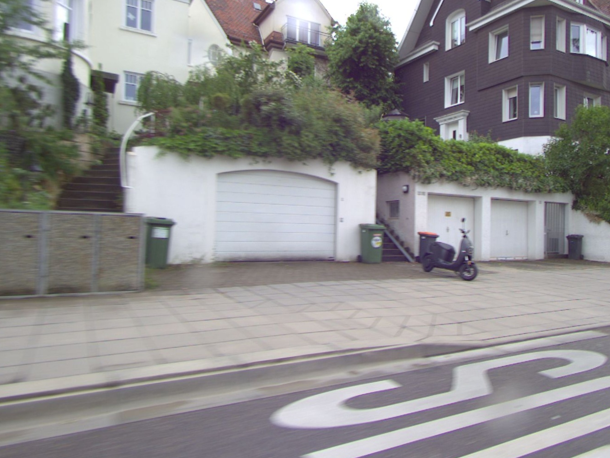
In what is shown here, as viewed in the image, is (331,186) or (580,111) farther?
(580,111)

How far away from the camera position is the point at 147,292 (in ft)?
24.6

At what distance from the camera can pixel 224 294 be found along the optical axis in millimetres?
7444

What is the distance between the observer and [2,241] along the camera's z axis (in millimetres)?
6788

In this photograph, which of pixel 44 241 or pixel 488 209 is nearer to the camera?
pixel 44 241

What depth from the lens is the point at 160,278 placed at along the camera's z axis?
27.9 feet

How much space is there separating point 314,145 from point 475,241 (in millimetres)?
7218

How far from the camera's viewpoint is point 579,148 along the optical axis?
16.4m

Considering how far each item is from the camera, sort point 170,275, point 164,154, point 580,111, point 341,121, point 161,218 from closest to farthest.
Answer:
point 170,275 → point 161,218 → point 164,154 → point 341,121 → point 580,111

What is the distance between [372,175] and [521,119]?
11548mm

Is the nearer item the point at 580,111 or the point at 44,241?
the point at 44,241

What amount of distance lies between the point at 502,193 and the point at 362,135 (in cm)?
641

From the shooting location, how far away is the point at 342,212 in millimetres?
12846

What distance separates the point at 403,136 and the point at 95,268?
1004 centimetres

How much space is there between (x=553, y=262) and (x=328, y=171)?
811 cm

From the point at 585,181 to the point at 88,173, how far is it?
17.2 m

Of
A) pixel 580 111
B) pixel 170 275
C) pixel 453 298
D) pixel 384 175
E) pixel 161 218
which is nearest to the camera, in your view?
pixel 453 298

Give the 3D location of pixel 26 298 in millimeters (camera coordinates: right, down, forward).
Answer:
(-4021, 957, 6908)

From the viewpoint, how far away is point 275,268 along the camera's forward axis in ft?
34.5

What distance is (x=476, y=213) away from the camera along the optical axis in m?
15.4

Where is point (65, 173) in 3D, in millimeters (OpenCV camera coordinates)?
(-5487, -1242, 10814)

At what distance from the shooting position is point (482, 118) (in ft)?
74.7

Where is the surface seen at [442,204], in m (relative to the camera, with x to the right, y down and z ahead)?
(4.66, -0.78, 14.99)
